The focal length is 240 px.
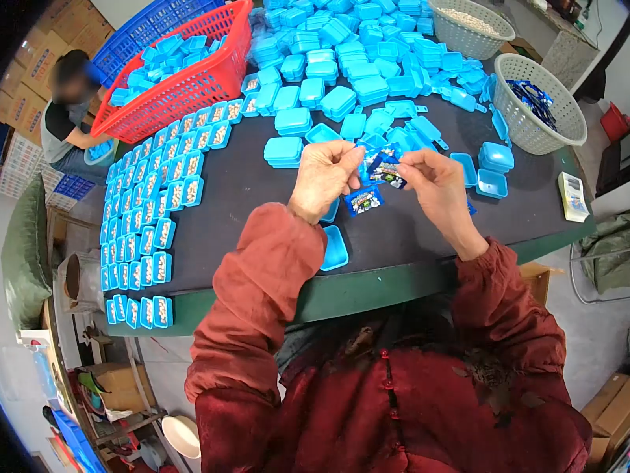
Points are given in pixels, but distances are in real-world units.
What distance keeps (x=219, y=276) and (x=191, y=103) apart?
0.419 m

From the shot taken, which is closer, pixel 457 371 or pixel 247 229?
pixel 457 371

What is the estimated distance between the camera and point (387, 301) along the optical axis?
32.1cm

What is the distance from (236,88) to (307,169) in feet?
1.135

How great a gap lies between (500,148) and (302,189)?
13.11 inches

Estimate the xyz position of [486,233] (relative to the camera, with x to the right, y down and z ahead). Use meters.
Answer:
(0.266, -0.007, 0.311)

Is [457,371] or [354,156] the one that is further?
[354,156]

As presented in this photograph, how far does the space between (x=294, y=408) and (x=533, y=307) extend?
1.064 ft

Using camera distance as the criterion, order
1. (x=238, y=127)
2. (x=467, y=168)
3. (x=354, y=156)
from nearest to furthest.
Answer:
1. (x=354, y=156)
2. (x=467, y=168)
3. (x=238, y=127)

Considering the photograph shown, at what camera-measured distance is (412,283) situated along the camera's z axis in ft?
1.042

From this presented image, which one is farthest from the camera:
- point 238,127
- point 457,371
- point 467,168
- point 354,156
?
point 238,127

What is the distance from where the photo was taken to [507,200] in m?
0.315

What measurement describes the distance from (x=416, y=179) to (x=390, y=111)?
20.9 centimetres

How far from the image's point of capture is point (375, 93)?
36.7 cm

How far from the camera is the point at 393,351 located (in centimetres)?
25.5

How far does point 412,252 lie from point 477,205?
139 mm

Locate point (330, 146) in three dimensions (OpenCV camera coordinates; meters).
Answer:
(0.016, -0.105, 0.269)

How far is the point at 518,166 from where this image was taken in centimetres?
32.2

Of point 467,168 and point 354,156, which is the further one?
point 467,168

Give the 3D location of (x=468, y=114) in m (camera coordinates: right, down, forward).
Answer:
(0.296, -0.245, 0.363)

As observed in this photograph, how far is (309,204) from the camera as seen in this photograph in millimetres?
255

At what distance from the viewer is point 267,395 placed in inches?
8.95

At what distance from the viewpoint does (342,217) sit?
35.9cm
